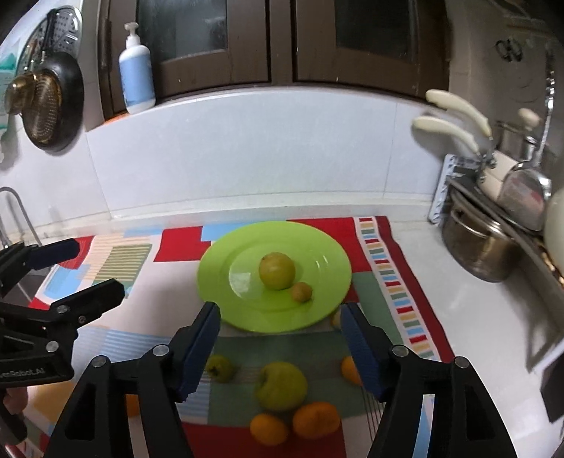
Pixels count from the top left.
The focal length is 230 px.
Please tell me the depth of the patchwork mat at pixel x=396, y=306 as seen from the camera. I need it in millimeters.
about 275 mm

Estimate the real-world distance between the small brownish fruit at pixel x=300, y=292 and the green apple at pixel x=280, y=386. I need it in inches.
about 5.0 in

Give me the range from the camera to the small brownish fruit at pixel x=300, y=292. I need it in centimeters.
about 27.5 cm

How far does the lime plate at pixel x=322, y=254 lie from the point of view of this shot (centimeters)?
about 34.9 cm

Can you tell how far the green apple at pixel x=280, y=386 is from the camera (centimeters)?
about 16.3 cm

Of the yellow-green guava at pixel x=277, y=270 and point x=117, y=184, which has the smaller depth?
the yellow-green guava at pixel x=277, y=270

